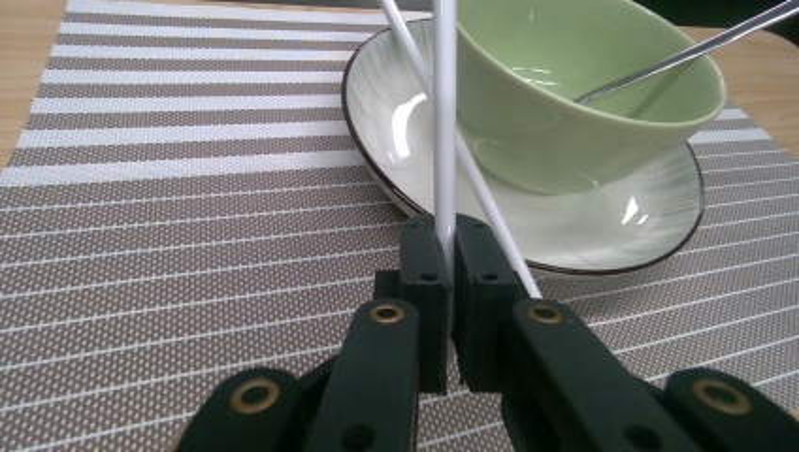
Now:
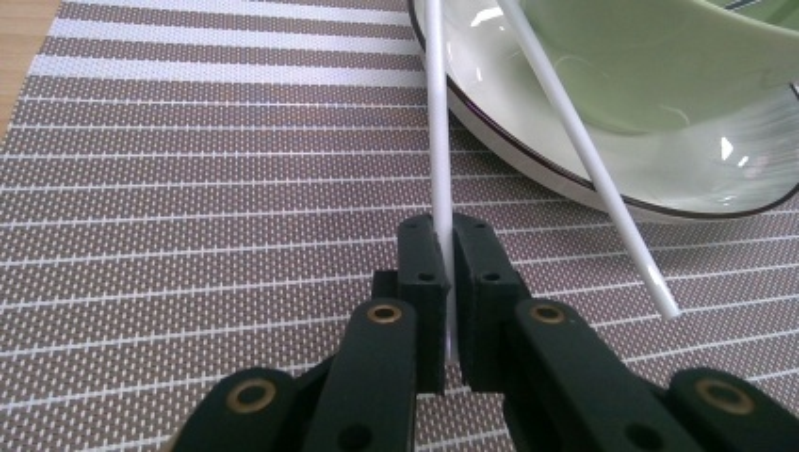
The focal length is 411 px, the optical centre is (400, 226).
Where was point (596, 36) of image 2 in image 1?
[499, 124]
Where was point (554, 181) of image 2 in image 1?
hidden
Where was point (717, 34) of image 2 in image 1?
[589, 125]
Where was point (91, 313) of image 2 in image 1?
[55, 413]
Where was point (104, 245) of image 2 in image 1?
[69, 345]
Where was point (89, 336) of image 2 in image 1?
[53, 435]
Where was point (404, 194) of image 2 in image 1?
[347, 269]
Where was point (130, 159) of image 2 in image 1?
[94, 259]
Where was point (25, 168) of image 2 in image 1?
out of view
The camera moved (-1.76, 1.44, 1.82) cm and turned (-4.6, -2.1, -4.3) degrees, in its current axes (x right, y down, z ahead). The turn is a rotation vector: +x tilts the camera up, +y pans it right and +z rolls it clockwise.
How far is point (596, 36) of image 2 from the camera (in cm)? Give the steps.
In image 1: (499, 124)
Lens distortion: small
Without the rotation = (499, 124) rotated by (4.6, 2.1, 4.3) degrees = (526, 96)
Disparity in x = 526 - 596 = -70 px
Pixels from centre = 526 - 400 = 126 px
Depth = (focal length × move right - pixels from centre × move ahead) / disparity = (411 × (-1.76) - 126 × 1.82) / (-70) = (-723.36 - 229.32) / (-70) = -952.68 / (-70) = 13.6 cm
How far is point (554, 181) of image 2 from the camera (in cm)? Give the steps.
In image 1: hidden, so can't triangulate
Depth ≈ 13.4 cm
